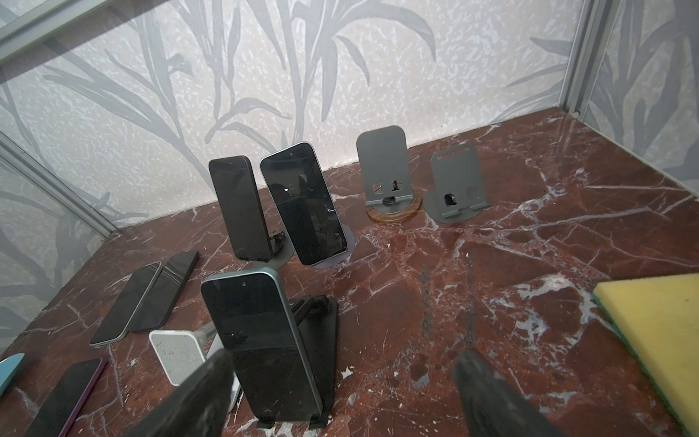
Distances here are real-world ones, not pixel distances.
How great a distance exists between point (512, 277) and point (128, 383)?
51.6 centimetres

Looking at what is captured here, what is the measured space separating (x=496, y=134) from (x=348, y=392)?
467mm

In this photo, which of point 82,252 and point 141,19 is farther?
point 82,252

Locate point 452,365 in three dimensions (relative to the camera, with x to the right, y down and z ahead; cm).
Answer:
(10.9, 13.1, 23.8)

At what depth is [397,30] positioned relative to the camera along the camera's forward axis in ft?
1.416

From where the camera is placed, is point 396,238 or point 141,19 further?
point 141,19

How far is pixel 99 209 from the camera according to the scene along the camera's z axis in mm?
715

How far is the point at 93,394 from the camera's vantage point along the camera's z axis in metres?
0.348

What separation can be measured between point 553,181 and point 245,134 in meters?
0.576

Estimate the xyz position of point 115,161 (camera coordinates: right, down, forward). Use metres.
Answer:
(-0.562, -0.139, 0.615)

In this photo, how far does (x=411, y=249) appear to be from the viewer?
0.344 meters

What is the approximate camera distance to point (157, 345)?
257 mm

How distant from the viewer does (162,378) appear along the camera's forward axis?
330 mm

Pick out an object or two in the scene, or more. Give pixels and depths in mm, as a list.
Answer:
- black folding phone stand (317, 341): 289 mm

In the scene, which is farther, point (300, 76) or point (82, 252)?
point (82, 252)

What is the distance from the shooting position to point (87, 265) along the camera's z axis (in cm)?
61.8

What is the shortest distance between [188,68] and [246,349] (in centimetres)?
51.4

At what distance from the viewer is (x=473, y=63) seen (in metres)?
0.457
